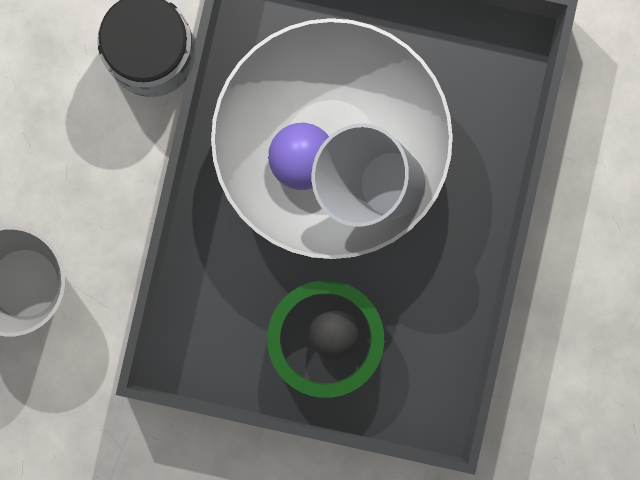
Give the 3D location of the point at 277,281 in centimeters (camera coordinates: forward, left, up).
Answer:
(164.8, 3.6, -3.5)

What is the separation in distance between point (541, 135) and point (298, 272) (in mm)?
239

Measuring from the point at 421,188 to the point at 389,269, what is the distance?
0.095 metres

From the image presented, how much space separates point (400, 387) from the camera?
164.4cm

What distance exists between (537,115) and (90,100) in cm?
38.3

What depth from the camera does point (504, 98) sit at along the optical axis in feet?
5.431

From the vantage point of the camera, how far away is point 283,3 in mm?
1659

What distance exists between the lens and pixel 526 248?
1653mm

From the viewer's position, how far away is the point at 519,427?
1646mm

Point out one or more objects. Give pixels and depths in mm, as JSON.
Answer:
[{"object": "jar", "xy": [146, 46], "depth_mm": 1565}, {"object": "bowl", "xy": [329, 97], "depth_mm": 1650}]

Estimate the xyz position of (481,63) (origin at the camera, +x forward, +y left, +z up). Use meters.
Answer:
(1.657, -0.139, 0.152)

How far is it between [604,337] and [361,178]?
25.1 cm

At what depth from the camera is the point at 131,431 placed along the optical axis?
1644 millimetres

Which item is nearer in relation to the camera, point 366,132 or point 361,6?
point 366,132

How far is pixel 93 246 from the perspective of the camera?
65.02 inches

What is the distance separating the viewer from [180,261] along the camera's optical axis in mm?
1648
